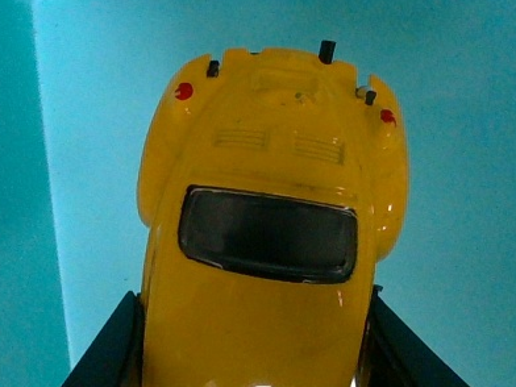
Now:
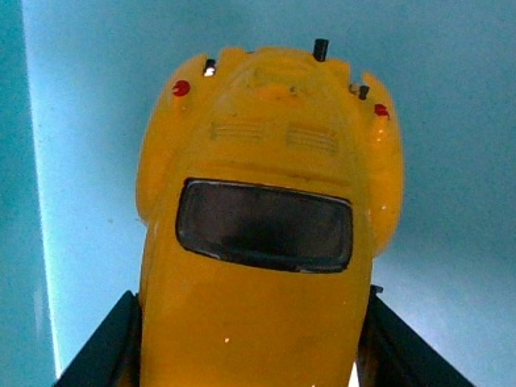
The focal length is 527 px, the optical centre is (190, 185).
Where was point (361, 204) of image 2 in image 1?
moved
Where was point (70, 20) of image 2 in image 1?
[58, 108]
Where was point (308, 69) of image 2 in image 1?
moved
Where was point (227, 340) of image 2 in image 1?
moved
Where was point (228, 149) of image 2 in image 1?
moved
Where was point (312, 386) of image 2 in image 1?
moved
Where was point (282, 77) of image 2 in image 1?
moved
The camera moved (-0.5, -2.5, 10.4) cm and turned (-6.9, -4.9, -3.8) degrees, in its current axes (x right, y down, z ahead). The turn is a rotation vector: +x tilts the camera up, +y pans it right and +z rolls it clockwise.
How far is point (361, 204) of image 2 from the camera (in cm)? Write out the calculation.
Match in image 1: it moved, so can't triangulate
Estimated depth ≈ 8.4 cm
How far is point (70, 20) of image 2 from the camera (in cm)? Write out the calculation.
Match in image 1: (58, 108)
Lens distortion: small
With the camera's turn undone = (58, 108) rotated by (6.9, 4.9, 3.8) degrees = (110, 36)
Shift in x = 110 - 70 = 40 px
Pixels from centre = 110 - 190 = -80 px
Depth = (focal length * move right - pixels from centre * move ahead) / shift = (527 * (-0.5) - (-80) * 10.4) / 40 = (-263.5 - (-832)) / 40 = 568.5 / 40 = 14.2 cm
